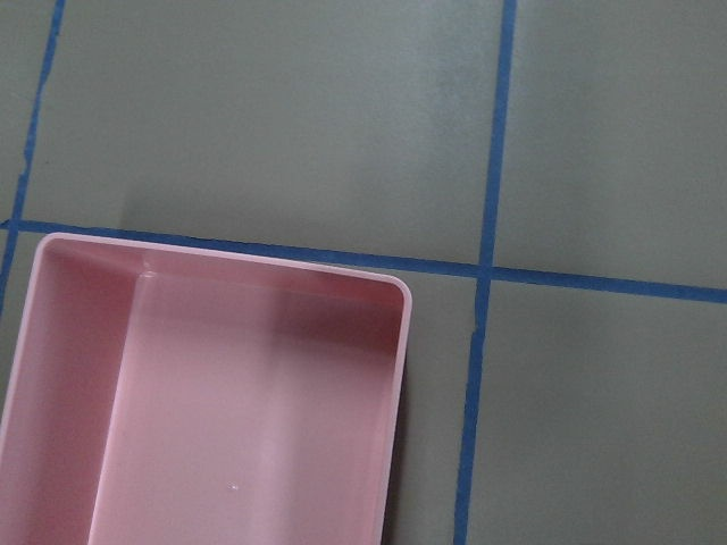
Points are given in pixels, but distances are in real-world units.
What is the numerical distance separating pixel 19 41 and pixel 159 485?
0.420m

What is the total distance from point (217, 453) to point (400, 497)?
14.4 centimetres

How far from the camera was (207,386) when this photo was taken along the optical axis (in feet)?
1.357

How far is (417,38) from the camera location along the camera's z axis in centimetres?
43.1

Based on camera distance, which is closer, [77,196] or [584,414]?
[584,414]

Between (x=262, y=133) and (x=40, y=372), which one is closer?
(x=40, y=372)

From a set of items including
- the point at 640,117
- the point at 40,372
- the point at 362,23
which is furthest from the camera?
the point at 362,23

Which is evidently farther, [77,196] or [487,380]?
[77,196]

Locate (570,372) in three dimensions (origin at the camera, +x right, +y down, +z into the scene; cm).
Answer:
(15.0, 7.5, 38.3)

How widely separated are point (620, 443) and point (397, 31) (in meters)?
0.362

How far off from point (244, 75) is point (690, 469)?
457mm

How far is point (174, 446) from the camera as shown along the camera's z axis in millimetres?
410

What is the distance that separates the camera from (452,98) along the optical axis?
0.421 metres

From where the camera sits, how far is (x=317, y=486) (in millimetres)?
394

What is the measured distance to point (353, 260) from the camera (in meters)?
0.415

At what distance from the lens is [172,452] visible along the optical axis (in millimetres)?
409

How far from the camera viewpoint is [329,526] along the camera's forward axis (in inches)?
15.31

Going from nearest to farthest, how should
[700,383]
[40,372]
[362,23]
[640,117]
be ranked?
[40,372]
[700,383]
[640,117]
[362,23]

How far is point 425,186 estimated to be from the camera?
16.34 inches

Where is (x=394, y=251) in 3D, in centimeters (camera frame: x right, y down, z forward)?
(2.3, -1.5, 41.2)

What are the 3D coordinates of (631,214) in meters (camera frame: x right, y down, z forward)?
(0.198, -0.042, 0.391)

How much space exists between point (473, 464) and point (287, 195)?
0.828 ft

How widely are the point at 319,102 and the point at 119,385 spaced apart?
0.924ft
